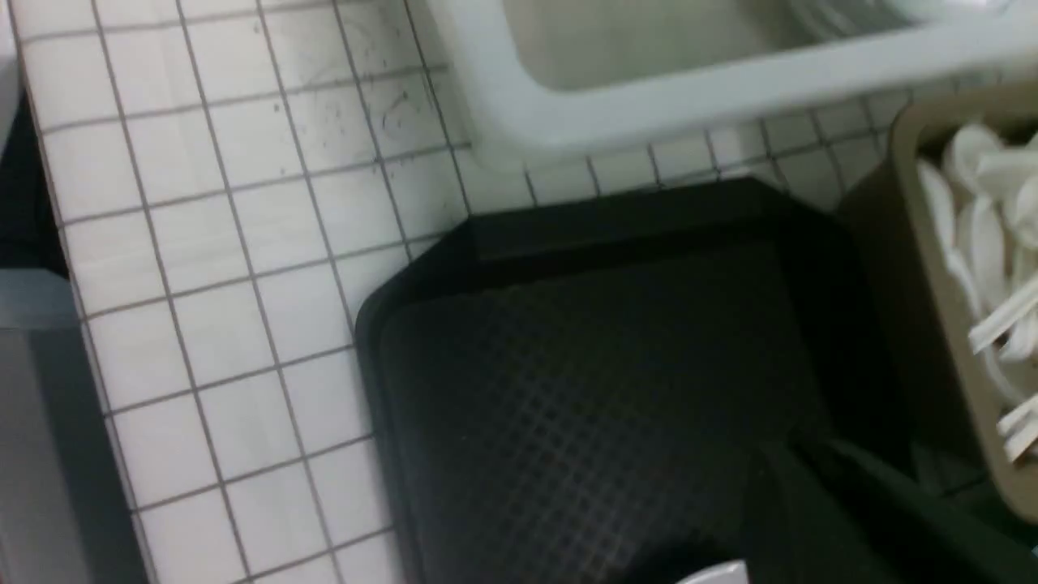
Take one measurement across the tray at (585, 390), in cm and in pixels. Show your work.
Actual size ≈ 30.5 cm
Edges: (375, 441), (877, 334)
Size in the image = √((877 − 375)² + (441 − 334)²) = 513 px
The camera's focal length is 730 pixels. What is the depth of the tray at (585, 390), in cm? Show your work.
Distance = focal length × actual size ÷ size in the image = 730 × 30.5 ÷ 513 = 43.4 cm
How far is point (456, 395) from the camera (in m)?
0.39
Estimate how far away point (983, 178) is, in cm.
42.0
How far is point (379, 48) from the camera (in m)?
0.41
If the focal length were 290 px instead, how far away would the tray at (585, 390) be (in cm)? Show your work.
Distance = focal length × actual size ÷ size in the image = 290 × 30.5 ÷ 513 = 17.2 cm
